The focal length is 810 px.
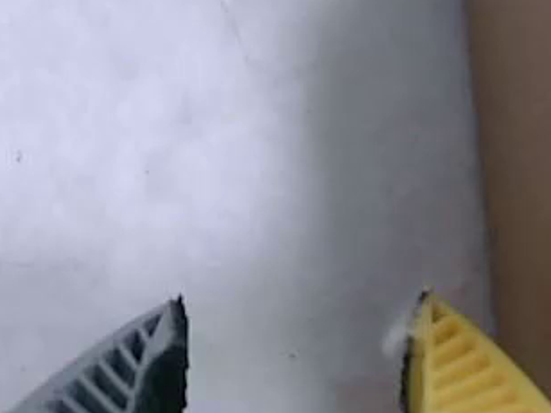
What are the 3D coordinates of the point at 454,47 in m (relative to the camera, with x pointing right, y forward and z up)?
(0.035, 0.161, 0.031)

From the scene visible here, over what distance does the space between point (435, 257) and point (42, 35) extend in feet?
0.29

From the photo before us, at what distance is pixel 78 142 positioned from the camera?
156mm

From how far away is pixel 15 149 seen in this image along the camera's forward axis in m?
0.15

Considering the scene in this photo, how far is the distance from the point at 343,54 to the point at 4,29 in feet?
0.22

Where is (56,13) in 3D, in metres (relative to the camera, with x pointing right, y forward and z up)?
(-0.043, 0.156, 0.037)

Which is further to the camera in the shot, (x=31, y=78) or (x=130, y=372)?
(x=31, y=78)

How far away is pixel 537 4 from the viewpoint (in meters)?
0.12

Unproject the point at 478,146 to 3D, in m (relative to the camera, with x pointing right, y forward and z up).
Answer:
(0.039, 0.159, 0.012)

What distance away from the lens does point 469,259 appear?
160mm

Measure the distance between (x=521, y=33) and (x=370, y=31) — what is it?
3.9cm

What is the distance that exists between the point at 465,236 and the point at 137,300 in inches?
2.55

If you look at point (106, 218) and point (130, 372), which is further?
point (106, 218)

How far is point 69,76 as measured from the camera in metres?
0.16

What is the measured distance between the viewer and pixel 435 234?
0.526 feet

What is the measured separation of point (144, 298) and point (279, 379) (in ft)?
0.10

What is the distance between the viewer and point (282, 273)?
0.16 metres

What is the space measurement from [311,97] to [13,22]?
0.06 m

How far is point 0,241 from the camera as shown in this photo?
15.5 cm

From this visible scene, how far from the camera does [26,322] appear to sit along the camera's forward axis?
0.15 meters
